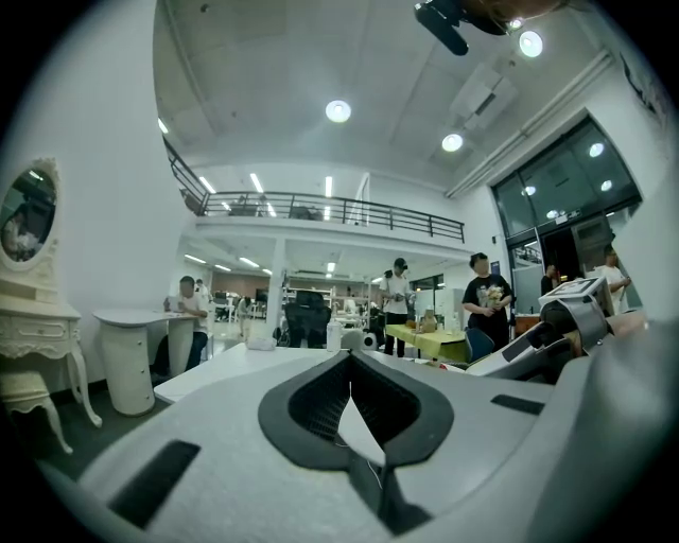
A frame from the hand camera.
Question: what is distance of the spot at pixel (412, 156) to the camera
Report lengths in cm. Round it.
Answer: The depth is 475 cm.

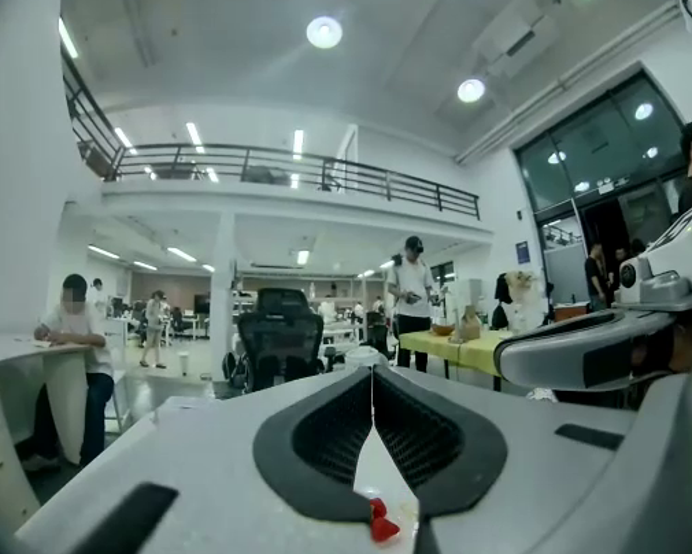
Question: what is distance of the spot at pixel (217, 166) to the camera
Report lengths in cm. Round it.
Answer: The depth is 321 cm.

